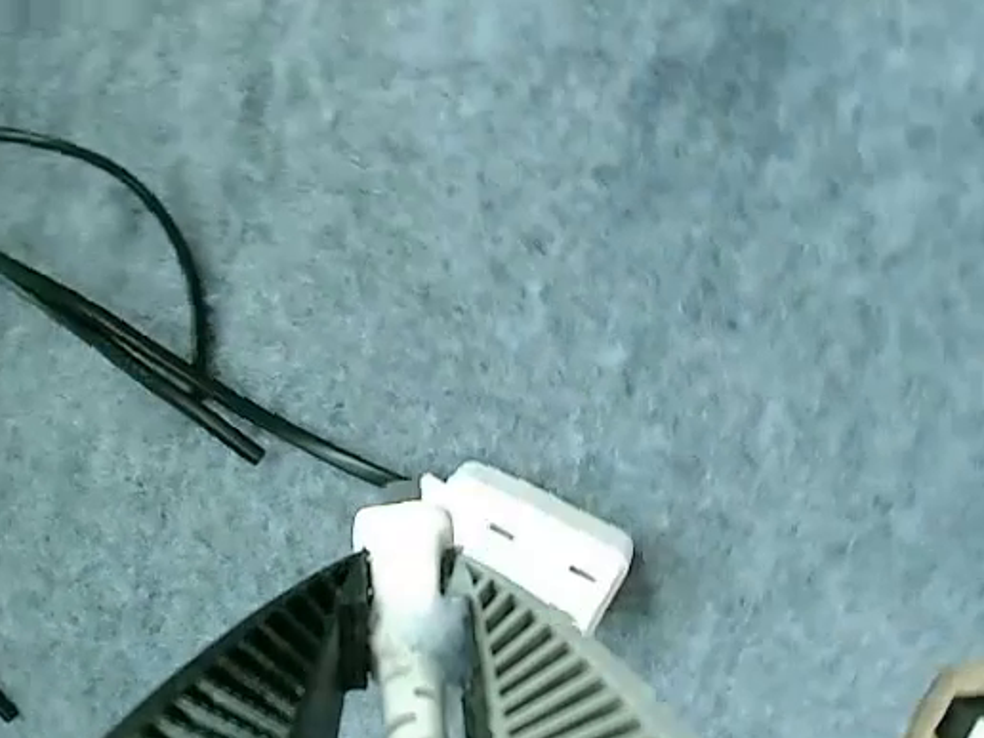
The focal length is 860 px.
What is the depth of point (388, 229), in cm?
21.8
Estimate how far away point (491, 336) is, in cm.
21.7
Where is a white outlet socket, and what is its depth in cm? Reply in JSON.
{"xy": [540, 544], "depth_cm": 20.6}
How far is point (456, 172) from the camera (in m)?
0.211
